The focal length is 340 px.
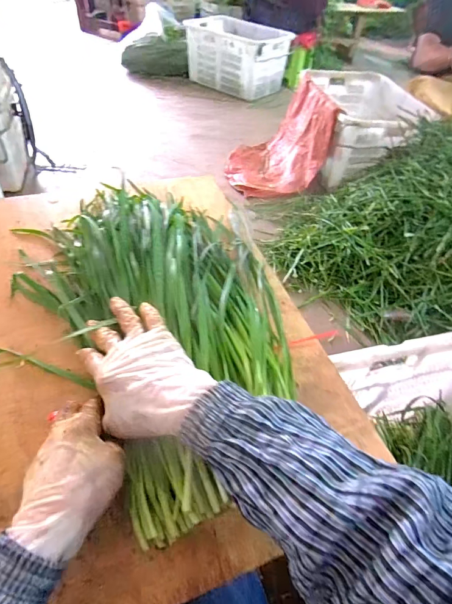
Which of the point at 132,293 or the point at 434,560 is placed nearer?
the point at 434,560

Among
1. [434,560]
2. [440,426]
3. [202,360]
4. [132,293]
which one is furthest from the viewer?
[440,426]

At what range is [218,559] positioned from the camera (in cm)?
28.4

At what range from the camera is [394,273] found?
1188 mm

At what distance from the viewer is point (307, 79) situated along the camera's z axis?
5.342 ft

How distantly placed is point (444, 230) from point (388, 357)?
80.4 cm

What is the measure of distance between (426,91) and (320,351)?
1.754 m

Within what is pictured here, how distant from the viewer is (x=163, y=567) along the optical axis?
0.278m

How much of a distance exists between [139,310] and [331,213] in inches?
47.63

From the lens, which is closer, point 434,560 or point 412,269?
point 434,560

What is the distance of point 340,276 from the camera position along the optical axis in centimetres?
123.4

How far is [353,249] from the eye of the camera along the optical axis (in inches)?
48.41

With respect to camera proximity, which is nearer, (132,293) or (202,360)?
(202,360)

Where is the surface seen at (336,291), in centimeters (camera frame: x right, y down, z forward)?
(39.3, -3.6, 121.7)

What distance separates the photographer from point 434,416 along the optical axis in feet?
2.427

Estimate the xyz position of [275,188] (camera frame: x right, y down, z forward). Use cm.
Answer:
(23.5, -54.5, 164.3)

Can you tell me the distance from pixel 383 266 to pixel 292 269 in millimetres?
312

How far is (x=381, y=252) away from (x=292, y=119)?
933 mm

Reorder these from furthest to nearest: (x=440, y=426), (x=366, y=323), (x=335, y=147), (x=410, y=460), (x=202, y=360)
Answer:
(x=335, y=147) > (x=366, y=323) > (x=440, y=426) > (x=410, y=460) > (x=202, y=360)

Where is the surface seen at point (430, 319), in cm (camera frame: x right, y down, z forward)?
(65.5, 5.7, 109.5)

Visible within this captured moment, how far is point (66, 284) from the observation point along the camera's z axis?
16.92 inches

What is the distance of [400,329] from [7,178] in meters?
1.577

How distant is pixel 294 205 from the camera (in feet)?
5.088
